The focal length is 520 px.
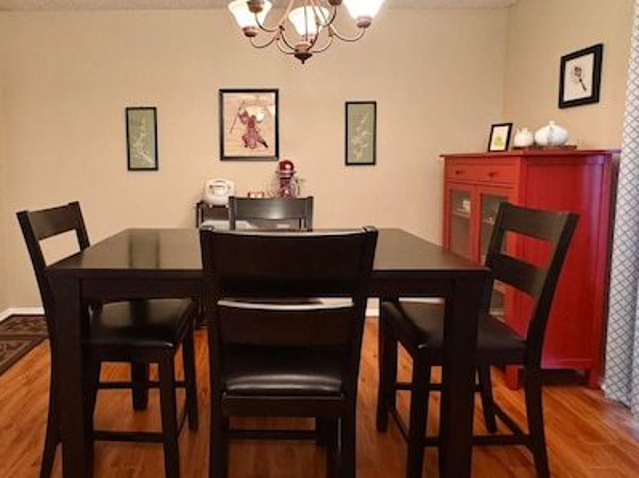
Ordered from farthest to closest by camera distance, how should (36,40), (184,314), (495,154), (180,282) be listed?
1. (36,40)
2. (495,154)
3. (184,314)
4. (180,282)

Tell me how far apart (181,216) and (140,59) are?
118 cm

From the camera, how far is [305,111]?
3.84 metres

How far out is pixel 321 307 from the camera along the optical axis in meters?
1.28

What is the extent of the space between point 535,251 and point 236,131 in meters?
2.22

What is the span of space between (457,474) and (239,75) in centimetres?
307

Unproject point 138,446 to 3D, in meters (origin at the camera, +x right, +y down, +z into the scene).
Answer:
(-0.74, 0.85, 2.07)

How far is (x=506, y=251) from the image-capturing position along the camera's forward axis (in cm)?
285

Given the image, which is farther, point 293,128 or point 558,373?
point 293,128

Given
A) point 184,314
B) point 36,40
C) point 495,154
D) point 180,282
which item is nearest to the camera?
point 180,282

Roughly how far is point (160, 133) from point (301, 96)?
3.54 feet

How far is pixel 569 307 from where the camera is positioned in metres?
2.77

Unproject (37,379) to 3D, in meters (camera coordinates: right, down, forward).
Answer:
(-1.50, 0.75, 2.67)

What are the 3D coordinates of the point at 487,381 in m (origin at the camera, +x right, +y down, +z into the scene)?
(0.65, 0.55, 2.04)

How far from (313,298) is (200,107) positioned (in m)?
2.86

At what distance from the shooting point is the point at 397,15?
380 cm

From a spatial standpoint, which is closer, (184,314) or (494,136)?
(184,314)

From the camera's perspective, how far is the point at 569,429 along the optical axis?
7.65 ft

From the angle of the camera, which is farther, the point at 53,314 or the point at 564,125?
the point at 564,125

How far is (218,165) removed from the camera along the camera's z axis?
3837 millimetres

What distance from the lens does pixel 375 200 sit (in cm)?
398

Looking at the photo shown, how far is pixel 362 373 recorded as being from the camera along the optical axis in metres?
2.92

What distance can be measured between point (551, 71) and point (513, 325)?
1.63 meters
